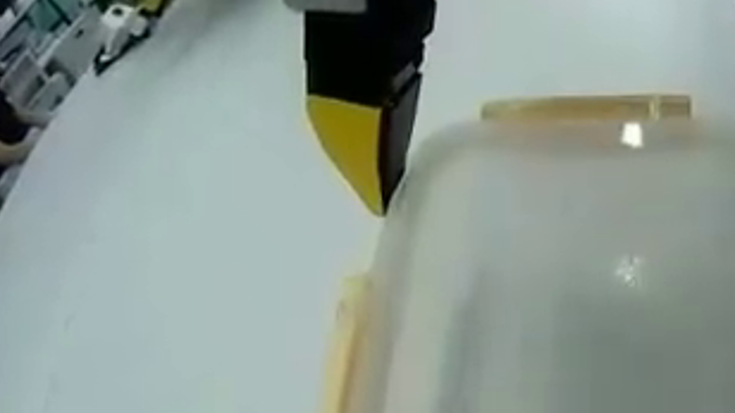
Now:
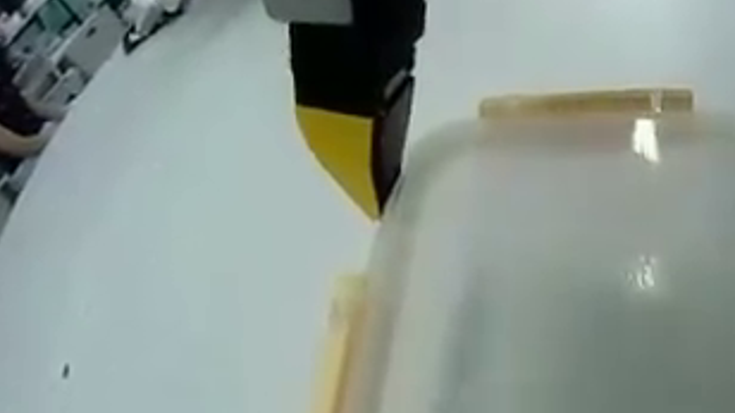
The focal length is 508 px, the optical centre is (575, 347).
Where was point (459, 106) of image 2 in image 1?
hidden
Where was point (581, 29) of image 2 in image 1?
[499, 85]
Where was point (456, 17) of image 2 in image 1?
hidden
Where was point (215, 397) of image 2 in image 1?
out of view
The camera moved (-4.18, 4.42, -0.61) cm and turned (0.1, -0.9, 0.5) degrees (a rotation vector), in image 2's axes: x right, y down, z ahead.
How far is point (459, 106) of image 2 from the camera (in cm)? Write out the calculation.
Same point in image 1: hidden, so can't triangulate
Depth by eye ~ 24.1 cm
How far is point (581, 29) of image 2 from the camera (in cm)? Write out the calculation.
Same point in image 1: (499, 85)
Lens distortion: too large to triangulate
Depth by eye ~ 25.3 cm
